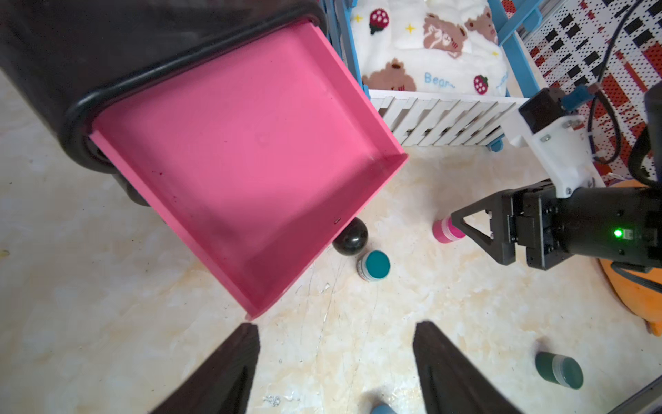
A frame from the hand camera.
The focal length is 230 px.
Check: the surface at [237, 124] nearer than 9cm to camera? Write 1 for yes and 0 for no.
0
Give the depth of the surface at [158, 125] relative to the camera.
about 15.9cm
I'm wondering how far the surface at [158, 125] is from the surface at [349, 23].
about 26.0cm
